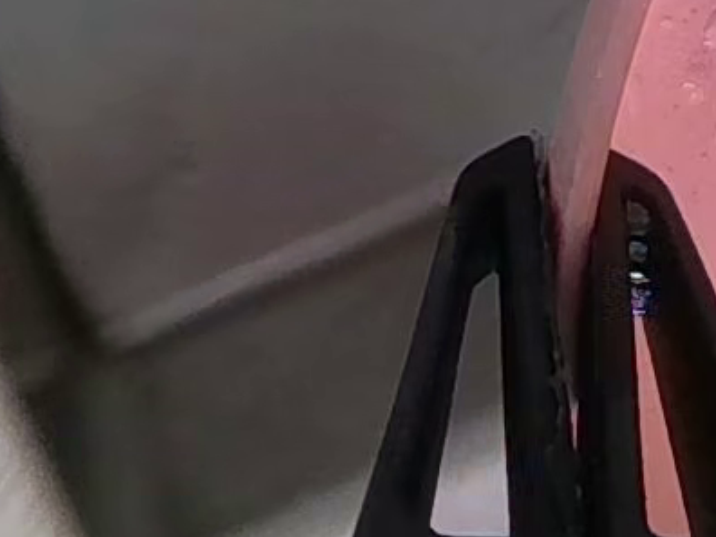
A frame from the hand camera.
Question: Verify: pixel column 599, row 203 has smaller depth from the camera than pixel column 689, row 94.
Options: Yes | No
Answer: Yes

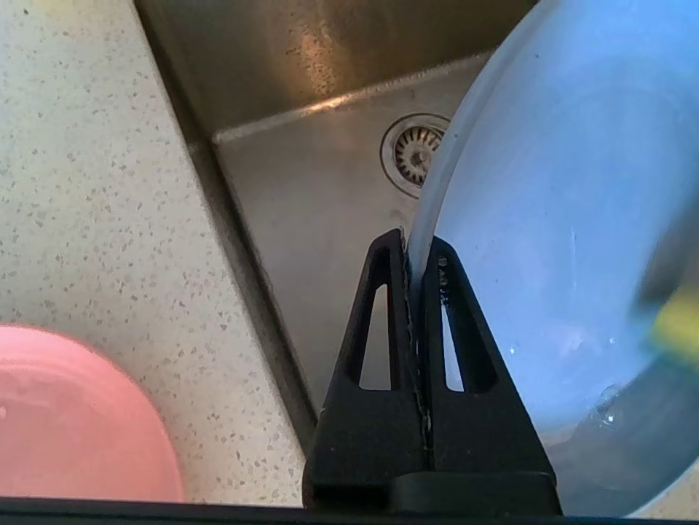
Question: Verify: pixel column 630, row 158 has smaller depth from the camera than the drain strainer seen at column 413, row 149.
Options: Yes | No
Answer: Yes

